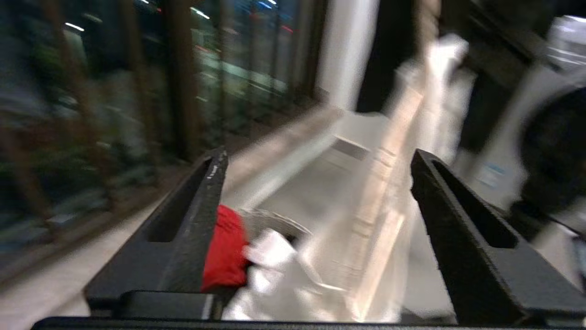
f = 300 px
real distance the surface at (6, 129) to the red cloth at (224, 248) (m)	0.44
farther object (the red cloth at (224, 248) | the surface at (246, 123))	surface at (246, 123)
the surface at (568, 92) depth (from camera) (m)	1.06
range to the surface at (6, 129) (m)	0.52
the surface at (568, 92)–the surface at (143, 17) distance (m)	1.39
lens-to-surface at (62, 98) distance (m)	0.58
